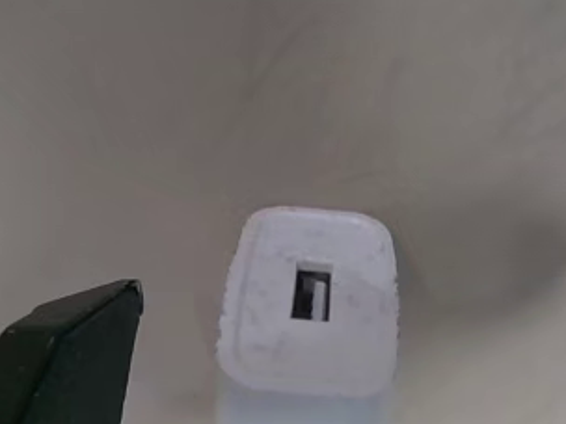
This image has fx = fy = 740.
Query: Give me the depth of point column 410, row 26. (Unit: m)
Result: 0.096 m
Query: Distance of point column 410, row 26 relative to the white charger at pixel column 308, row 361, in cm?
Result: 4.5 cm
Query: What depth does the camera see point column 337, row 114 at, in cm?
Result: 10.3 cm
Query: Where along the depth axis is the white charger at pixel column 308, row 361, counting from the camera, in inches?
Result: 3.6 in
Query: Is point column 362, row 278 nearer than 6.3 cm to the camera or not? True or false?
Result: false
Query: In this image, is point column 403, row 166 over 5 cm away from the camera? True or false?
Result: true
